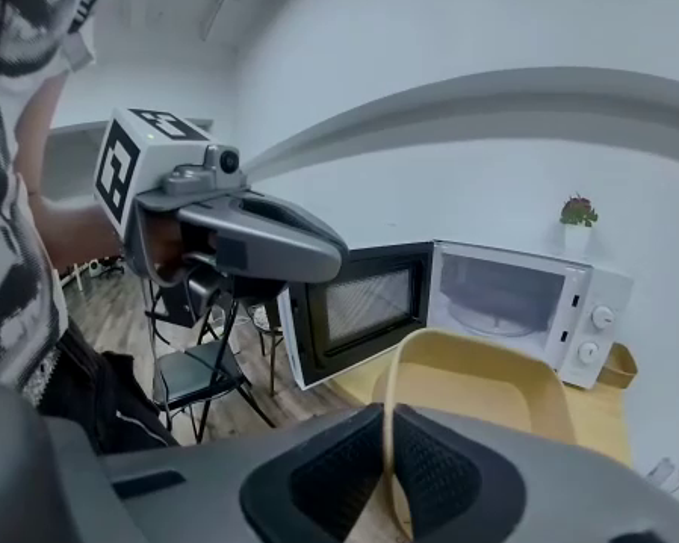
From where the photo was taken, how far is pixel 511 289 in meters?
0.61

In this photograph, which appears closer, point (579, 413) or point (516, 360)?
point (516, 360)

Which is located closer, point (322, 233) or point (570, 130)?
point (322, 233)

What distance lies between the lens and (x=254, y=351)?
180.7 centimetres

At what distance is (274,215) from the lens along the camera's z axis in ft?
0.59

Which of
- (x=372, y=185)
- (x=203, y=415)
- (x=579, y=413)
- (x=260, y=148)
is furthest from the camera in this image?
(x=260, y=148)

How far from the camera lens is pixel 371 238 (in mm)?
1171

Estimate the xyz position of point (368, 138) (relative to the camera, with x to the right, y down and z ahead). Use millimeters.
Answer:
(122, -675, 1079)

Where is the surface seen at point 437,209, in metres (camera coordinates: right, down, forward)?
(0.384, -0.256, 0.847)

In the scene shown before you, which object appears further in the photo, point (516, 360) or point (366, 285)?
point (366, 285)

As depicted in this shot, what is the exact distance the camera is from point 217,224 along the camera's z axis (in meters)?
0.13

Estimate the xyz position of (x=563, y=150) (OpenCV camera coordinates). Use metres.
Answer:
(0.650, -0.397, 0.450)

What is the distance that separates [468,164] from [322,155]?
0.95 metres

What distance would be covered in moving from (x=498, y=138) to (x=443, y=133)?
221 mm

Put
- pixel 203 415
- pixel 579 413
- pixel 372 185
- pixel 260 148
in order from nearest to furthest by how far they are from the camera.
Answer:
pixel 579 413 < pixel 203 415 < pixel 372 185 < pixel 260 148

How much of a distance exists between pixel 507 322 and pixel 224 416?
1.51 metres

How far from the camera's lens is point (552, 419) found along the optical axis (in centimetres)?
10.8

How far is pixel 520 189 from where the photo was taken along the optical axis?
58.2 centimetres

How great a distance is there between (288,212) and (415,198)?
0.87 meters

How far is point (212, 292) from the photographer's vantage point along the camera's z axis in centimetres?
17.8

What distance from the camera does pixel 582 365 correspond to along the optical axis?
0.26 m

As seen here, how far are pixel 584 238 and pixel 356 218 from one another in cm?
102.6

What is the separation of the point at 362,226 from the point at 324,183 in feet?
1.43
